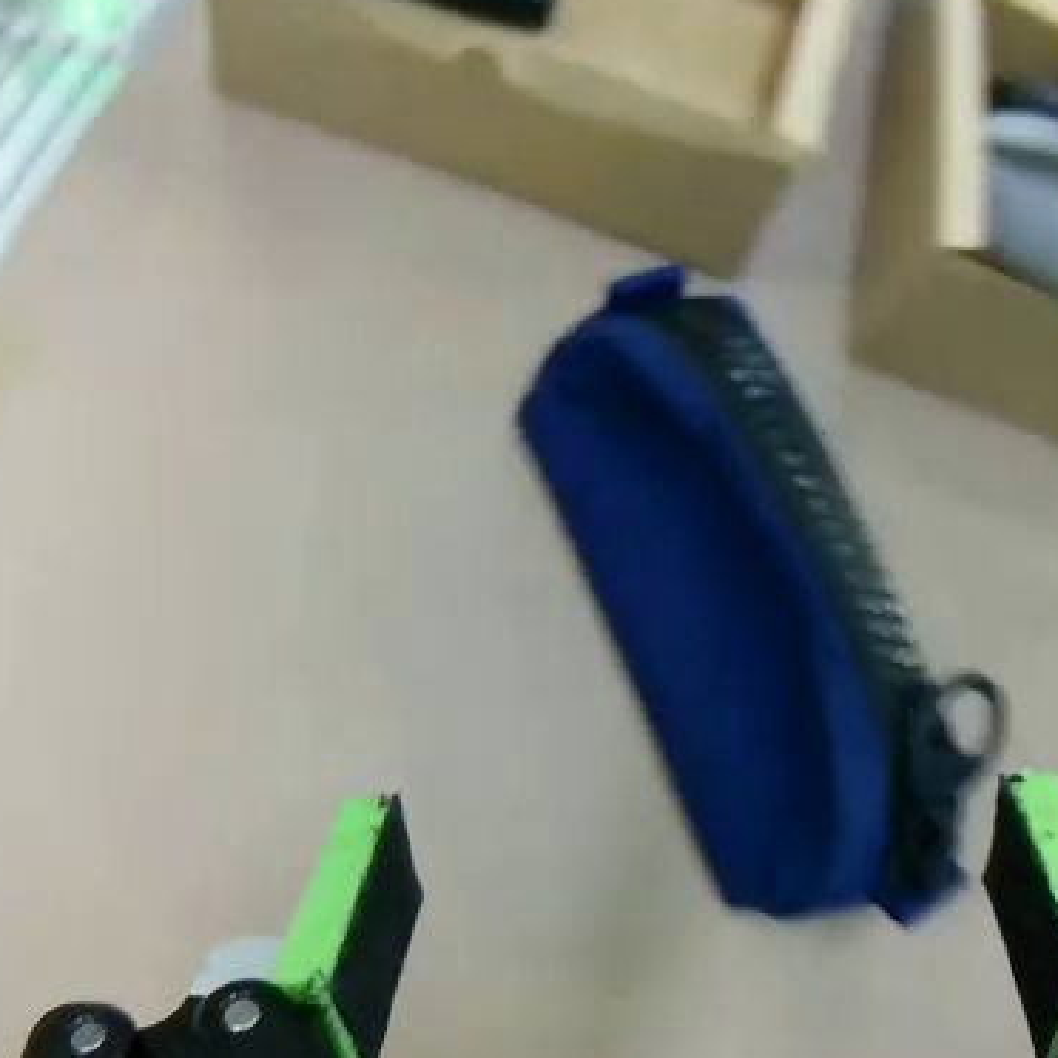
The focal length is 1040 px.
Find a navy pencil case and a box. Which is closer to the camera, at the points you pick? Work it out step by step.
Navy pencil case: at (820, 766), depth ≈ 29.9 cm
Box: at (669, 100), depth ≈ 35.4 cm
Depths: 29.9 < 35.4
Closer to the camera: navy pencil case
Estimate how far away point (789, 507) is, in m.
0.300
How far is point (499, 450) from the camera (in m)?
0.380
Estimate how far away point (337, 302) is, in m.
0.381
